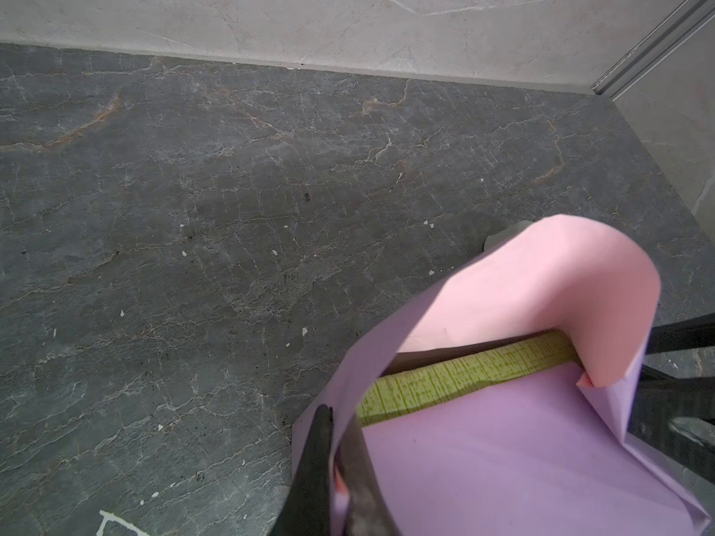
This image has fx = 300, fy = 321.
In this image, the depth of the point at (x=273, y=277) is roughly 250 millimeters.
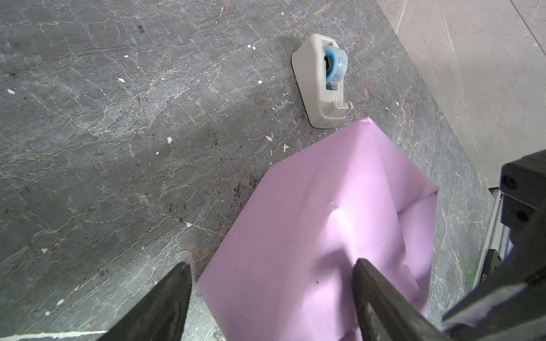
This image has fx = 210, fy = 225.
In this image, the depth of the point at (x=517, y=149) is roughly 507 millimeters.
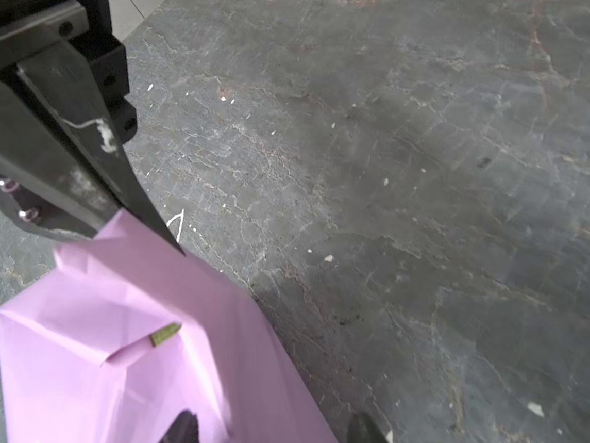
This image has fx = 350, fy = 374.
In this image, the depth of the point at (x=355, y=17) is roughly 350 millimeters.
